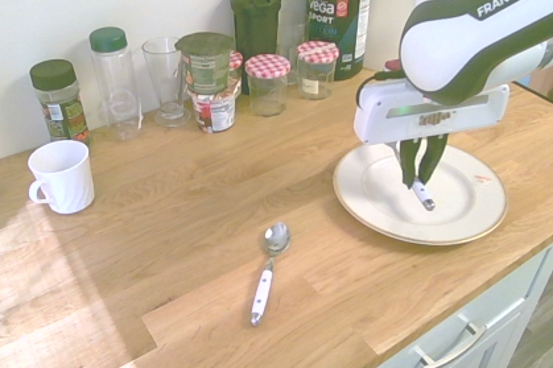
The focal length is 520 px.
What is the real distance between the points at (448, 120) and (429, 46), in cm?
22.6
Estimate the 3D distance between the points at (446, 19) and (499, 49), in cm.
5.4
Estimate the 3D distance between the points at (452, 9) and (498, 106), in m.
0.268
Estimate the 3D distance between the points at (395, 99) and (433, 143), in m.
0.107
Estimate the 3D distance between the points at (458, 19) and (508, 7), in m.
0.045
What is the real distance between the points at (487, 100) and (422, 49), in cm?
23.9
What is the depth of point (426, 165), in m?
0.721
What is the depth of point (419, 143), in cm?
69.3
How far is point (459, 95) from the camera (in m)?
0.474
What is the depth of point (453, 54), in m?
0.452
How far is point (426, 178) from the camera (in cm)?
73.7
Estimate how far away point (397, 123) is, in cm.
65.6
